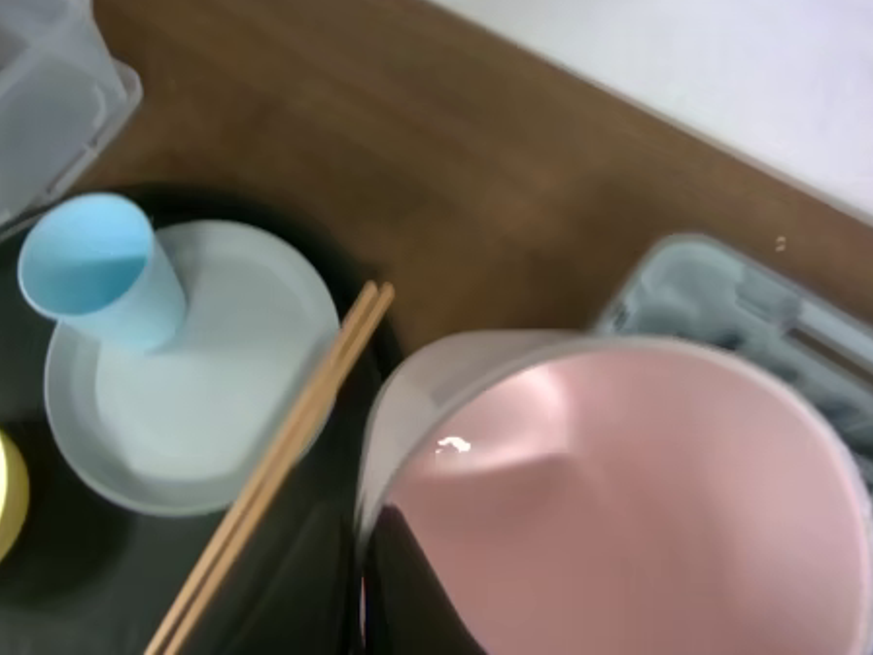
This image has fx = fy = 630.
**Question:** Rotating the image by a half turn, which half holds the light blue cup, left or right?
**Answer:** right

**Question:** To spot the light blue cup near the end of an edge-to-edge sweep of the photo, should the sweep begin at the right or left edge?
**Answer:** right

